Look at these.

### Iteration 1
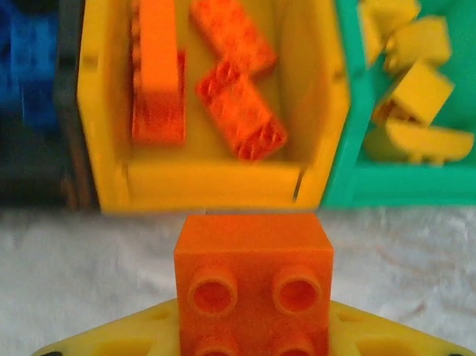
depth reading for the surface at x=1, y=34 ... 200 mm
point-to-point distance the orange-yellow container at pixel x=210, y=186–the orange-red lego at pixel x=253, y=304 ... 117 mm

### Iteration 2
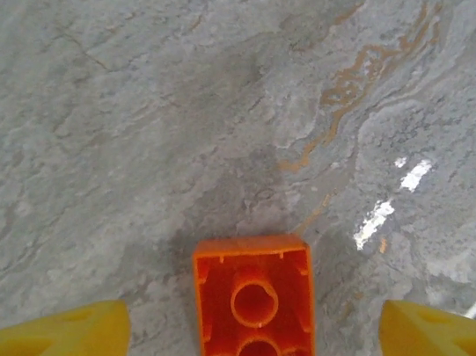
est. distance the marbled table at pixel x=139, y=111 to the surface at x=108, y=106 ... 10 mm
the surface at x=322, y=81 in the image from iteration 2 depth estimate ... 115 mm
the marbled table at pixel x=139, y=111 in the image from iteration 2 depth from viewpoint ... 114 mm
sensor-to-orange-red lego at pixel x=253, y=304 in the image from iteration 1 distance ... 70 mm
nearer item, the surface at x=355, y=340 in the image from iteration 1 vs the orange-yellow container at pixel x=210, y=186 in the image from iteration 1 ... The surface at x=355, y=340 in the image from iteration 1
